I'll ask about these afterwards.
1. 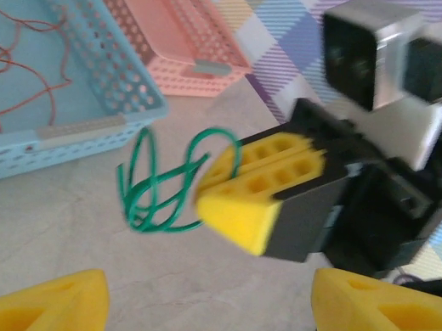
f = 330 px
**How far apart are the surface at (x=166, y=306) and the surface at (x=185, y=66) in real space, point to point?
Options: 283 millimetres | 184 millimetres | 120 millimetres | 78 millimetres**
283 millimetres

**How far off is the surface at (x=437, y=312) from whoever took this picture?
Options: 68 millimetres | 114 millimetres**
68 millimetres

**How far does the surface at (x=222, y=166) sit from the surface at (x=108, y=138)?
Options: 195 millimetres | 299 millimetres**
195 millimetres

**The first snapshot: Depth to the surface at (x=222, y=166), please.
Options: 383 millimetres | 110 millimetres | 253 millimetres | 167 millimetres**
167 millimetres

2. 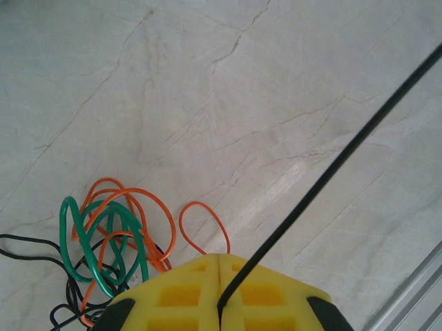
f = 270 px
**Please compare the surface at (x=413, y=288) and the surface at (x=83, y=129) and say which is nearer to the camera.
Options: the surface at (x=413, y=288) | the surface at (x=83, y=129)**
the surface at (x=83, y=129)

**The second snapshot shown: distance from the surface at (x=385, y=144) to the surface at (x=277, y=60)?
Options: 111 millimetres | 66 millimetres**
111 millimetres

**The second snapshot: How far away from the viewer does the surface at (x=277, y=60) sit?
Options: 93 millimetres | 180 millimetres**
180 millimetres

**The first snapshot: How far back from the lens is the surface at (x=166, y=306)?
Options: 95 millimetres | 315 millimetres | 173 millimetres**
315 millimetres

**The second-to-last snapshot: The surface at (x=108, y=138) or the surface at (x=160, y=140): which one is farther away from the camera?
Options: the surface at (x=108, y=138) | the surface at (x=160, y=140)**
the surface at (x=160, y=140)

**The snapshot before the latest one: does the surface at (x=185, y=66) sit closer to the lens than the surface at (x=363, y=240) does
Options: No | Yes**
No

